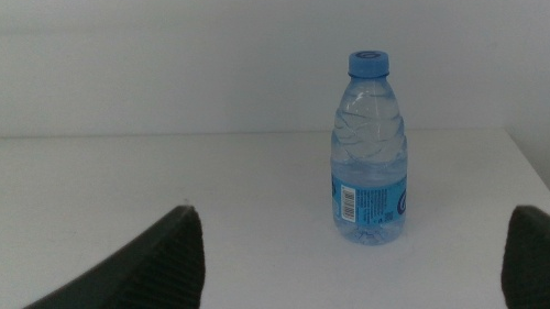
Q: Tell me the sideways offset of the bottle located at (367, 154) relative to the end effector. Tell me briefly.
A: Looks like 1.0 inches to the right.
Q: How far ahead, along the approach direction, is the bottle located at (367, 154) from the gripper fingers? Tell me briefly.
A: About 10.2 inches along the axis.
